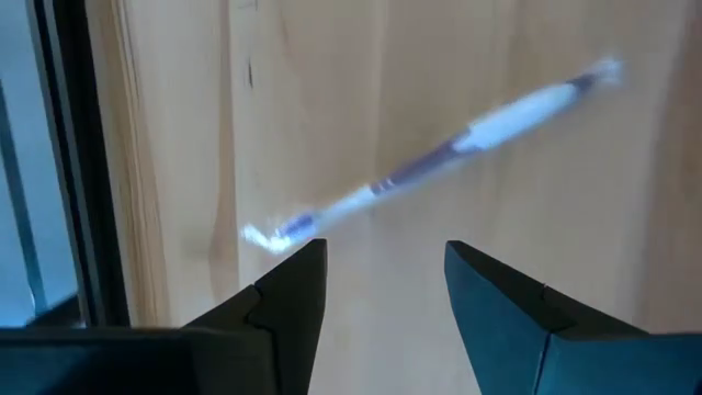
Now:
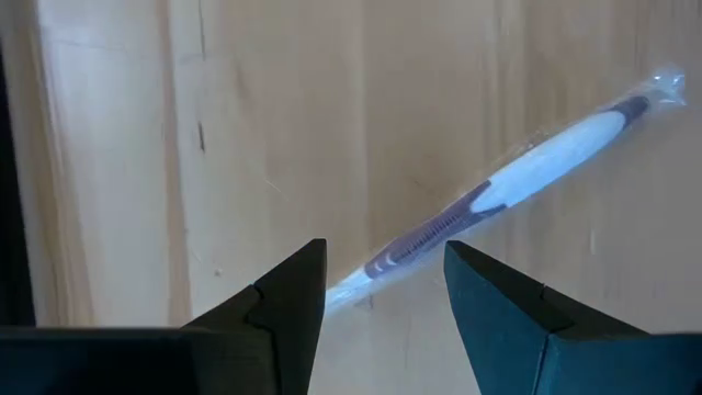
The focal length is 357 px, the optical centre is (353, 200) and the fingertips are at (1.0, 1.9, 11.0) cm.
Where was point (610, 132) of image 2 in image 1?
[564, 100]
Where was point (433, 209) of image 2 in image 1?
[427, 145]
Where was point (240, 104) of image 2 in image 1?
[283, 50]
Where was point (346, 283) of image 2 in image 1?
[356, 195]
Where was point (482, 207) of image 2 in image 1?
[462, 148]
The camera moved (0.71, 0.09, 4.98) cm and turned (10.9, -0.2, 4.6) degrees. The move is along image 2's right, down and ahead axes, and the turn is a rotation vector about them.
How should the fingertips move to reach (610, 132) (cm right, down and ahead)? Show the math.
Match in image 1: (564, 100)
Lens distortion: small
Without the rotation = (564, 100) rotated by (-10.9, 0.2, -4.6) degrees = (552, 154)
Disparity in x = 552 - 610 = -58 px
Pixels from centre = 552 - 353 = 199 px
Depth = (focal length * move right - pixels from centre * move ahead) / disparity = (357 * 0.71 - 199 * 4.98) / (-58) = (253.47 - 991.02) / (-58) = -737.55 / (-58) = 12.7 cm
Right of the camera: about 9.3 cm
Down from the camera: about -2.5 cm
From the fingertips = (right, down, depth) - fingertips = (9.3, -2.5, 12.7) - (1.0, 1.9, 11.0) = (8.3, -4.4, 1.7) cm
Between the fingers? no
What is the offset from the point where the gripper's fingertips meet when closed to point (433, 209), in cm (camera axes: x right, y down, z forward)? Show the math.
Match in image 1: (427, 145)
Lens distortion: small
Without the rotation = (427, 145) rotated by (-10.9, 0.2, -4.6) degrees = (425, 208)
Disparity in x = 425 - 433 = -8 px, too small to triangulate
Depth: about 14.2 cm
Right of the camera = (x - centre x) * depth / focal length = (433 - 353) * 14.2 / 357 = 3.2 cm
Down from the camera = (y - centre y) * depth / focal length = (209 - 200) * 14.2 / 357 = 0.4 cm
From the fingertips = (right, down, depth) - fingertips = (3.2, 0.4, 14.2) - (1.0, 1.9, 11.0) = (2.2, -1.5, 3.2) cm
Between the fingers? no
